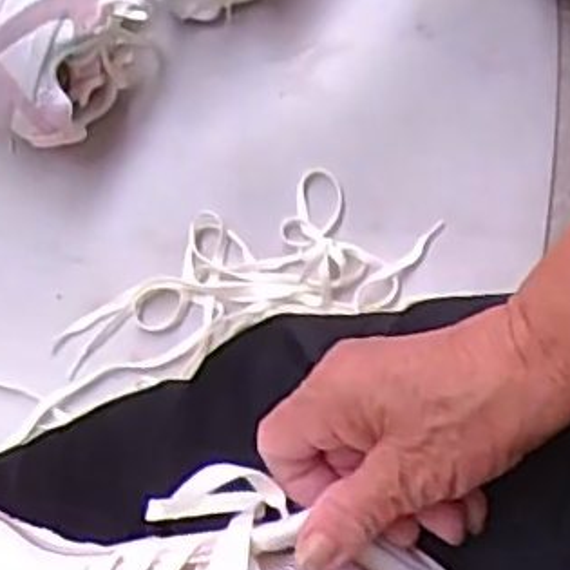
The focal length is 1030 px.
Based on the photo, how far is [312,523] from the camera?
36.2cm

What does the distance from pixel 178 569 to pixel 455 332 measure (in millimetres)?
131

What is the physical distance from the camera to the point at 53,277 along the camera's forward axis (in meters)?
0.842

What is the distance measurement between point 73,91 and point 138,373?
25.4 cm

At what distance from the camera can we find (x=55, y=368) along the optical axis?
2.636 ft

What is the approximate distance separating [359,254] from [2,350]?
0.296m

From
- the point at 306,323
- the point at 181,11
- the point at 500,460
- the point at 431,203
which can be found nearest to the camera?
the point at 500,460

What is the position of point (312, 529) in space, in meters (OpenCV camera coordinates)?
(0.009, 0.085, 0.362)

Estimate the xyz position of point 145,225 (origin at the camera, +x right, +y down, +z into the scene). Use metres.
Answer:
(-0.117, -0.050, 0.861)

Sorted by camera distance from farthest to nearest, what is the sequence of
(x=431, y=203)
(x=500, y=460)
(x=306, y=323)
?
(x=431, y=203) > (x=306, y=323) > (x=500, y=460)

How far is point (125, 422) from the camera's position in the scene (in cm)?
57.9

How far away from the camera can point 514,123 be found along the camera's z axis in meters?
0.866

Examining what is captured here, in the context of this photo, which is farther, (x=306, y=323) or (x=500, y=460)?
(x=306, y=323)

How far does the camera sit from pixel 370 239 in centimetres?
82.2

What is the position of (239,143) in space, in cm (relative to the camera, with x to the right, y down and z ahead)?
(-3.9, -12.1, 88.5)

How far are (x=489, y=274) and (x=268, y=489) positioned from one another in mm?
461

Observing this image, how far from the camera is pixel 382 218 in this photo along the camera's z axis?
830mm

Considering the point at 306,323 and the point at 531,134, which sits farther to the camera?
the point at 531,134

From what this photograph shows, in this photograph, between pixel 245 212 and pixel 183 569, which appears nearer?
pixel 183 569

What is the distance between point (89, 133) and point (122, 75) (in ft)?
0.213

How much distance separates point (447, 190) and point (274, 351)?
414 mm

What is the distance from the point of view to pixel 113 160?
2.928ft

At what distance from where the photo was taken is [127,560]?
15.05 inches
